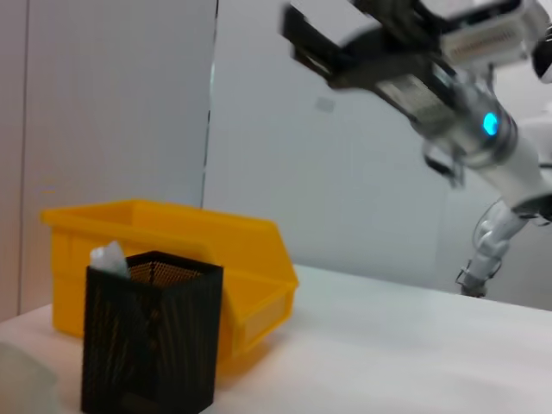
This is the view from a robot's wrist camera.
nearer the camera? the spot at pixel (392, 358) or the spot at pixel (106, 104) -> The spot at pixel (392, 358).
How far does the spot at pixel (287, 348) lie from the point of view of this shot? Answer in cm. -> 52.8 centimetres.
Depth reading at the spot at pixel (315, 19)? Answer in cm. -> 82.1 centimetres.
